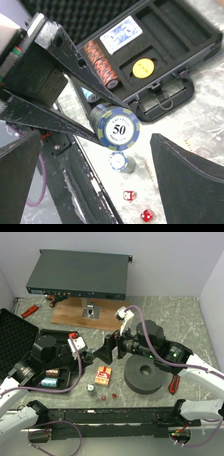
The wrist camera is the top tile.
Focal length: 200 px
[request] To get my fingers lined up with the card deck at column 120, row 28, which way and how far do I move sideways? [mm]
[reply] right: 49 mm
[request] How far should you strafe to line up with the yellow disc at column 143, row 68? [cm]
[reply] right: 9.7 cm
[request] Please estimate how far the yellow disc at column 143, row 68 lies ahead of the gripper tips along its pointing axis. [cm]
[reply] about 29.1 cm
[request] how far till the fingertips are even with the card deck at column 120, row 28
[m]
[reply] about 0.399 m
